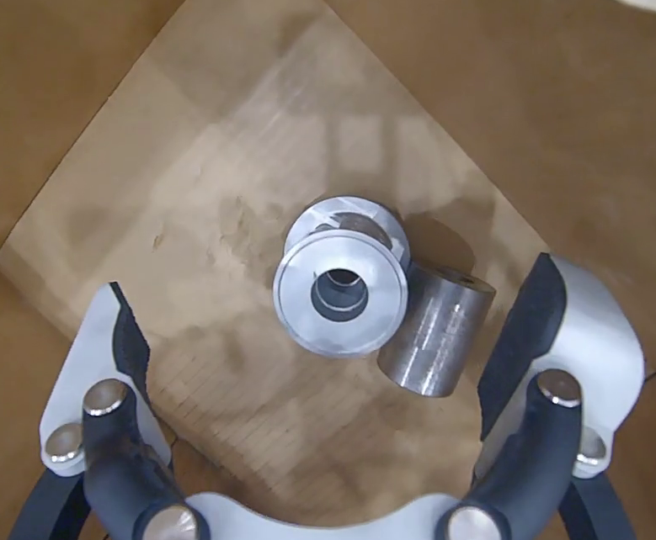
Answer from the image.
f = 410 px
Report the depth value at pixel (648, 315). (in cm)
14.1
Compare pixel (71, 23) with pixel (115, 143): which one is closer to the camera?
pixel (71, 23)
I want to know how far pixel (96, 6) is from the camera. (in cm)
13.6
